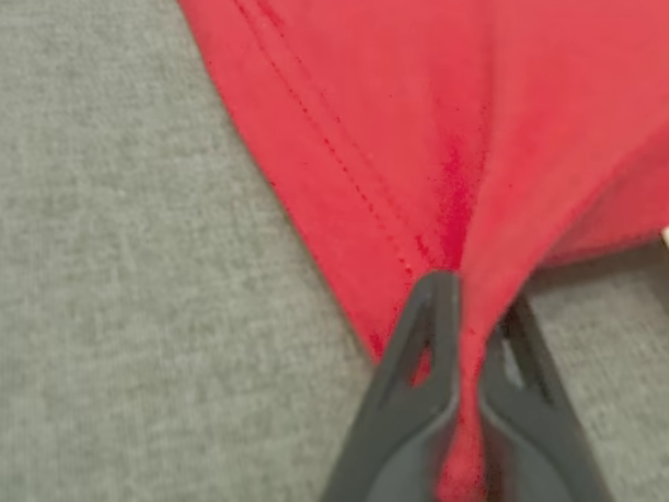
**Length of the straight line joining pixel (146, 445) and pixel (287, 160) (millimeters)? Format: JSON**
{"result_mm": 53}

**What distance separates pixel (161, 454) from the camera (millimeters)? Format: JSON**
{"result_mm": 96}

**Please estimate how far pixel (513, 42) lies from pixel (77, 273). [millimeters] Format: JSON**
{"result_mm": 83}

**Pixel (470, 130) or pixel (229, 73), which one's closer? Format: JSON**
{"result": "pixel (470, 130)"}

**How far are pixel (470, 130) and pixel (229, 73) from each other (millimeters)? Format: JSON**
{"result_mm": 49}

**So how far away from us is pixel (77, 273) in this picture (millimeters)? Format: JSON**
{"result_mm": 115}

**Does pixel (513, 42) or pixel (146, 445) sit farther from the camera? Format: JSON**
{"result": "pixel (513, 42)"}

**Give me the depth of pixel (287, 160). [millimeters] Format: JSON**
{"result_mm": 128}

